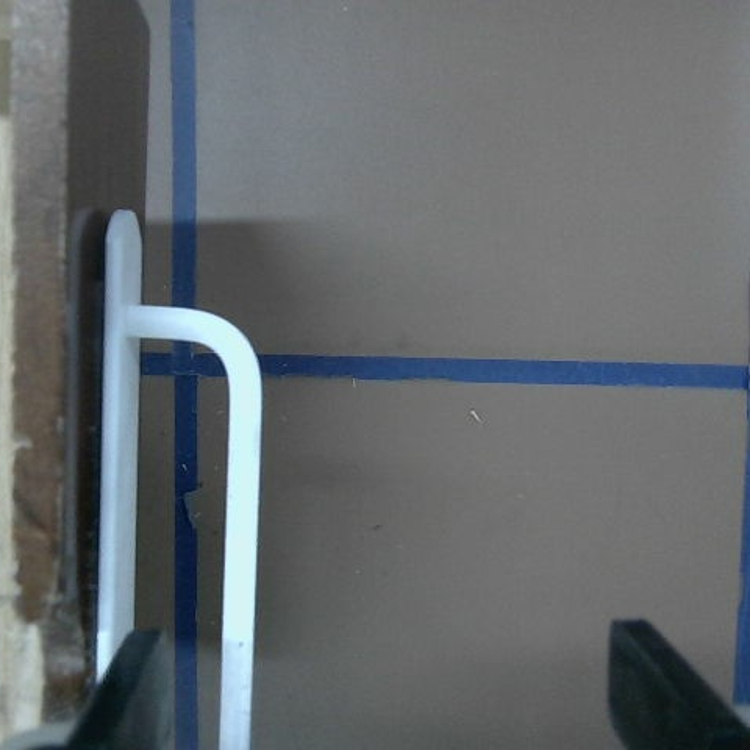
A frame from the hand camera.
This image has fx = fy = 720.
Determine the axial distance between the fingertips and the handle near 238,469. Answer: 22 mm.
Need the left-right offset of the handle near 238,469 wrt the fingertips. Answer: 35 mm left.
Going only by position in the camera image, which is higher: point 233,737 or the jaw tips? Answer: The jaw tips.
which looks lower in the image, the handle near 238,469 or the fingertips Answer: The fingertips.
